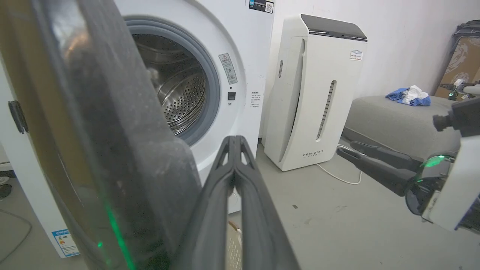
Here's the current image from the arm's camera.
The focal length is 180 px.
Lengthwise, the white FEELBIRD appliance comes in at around 74.0 cm.
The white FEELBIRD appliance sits 82.7 cm from the camera.
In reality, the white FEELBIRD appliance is 41.3 cm wide.
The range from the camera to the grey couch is 103.0 cm.
